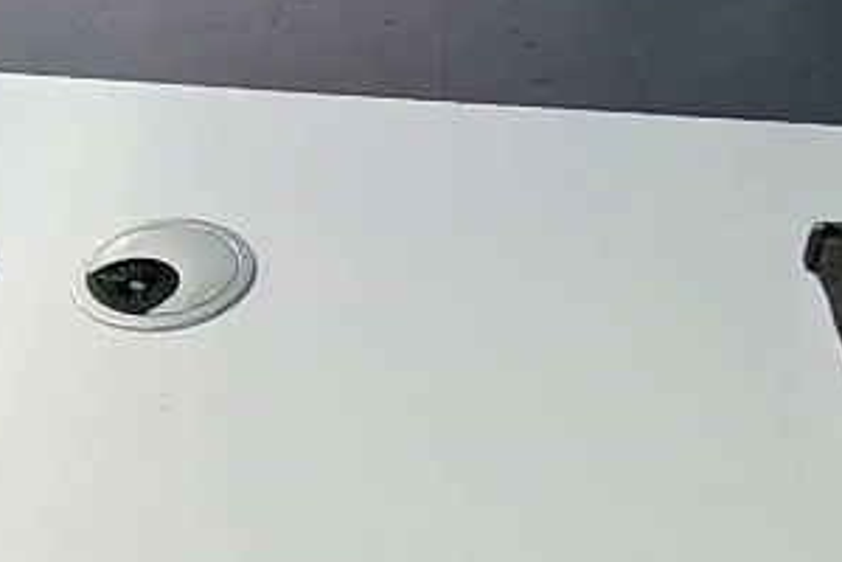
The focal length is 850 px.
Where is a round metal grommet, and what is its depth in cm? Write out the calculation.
Pixel: (166, 273)
Opposite edges: (79, 275), (254, 275)
Span in the image = 254 - 79 = 175 px
Actual span ≈ 5.8 cm
Depth = focal length * actual span / span in the image = 850 * 5.8 / 175 = 28.2 cm
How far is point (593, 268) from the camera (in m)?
0.30
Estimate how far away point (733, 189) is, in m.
0.35
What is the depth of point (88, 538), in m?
0.20
